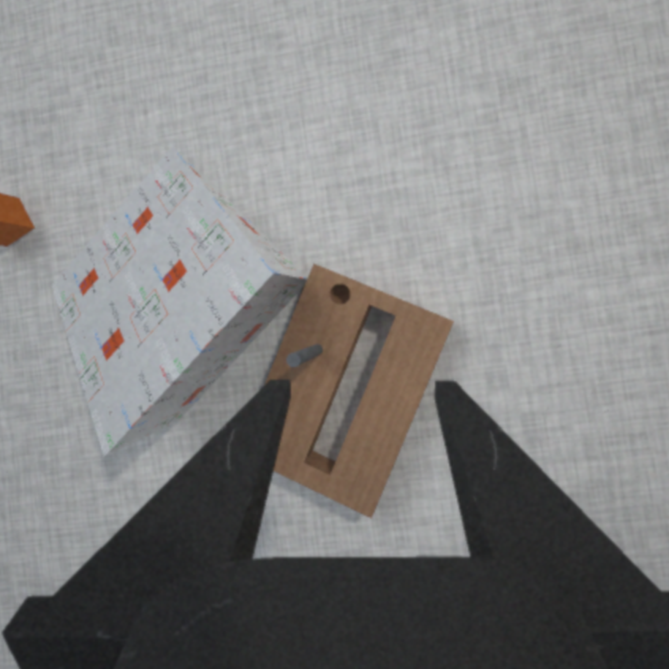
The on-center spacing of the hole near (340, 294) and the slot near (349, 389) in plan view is 69 millimeters.
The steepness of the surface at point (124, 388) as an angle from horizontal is 26°.
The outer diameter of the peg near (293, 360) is 8 millimeters.
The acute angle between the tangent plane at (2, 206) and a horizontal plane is 89°.
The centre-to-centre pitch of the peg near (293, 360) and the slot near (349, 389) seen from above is 37 millimeters.
